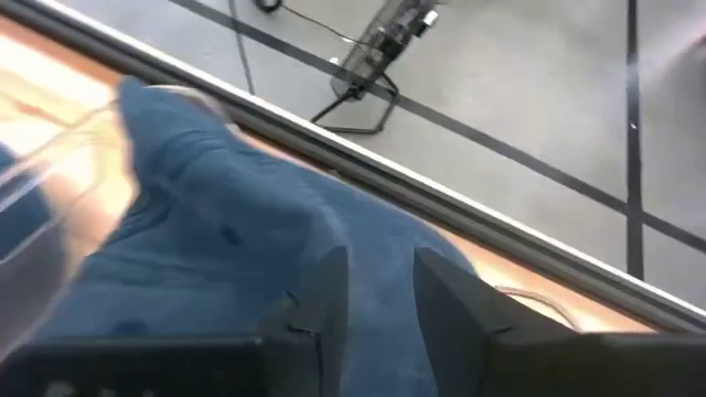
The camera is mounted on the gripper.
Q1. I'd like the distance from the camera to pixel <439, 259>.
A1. 9 centimeters

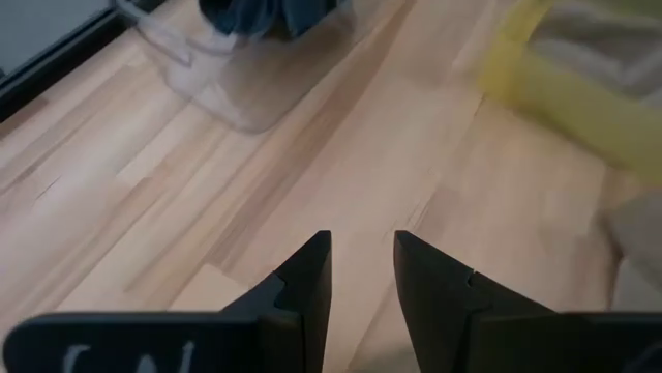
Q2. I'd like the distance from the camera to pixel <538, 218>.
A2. 30 centimeters

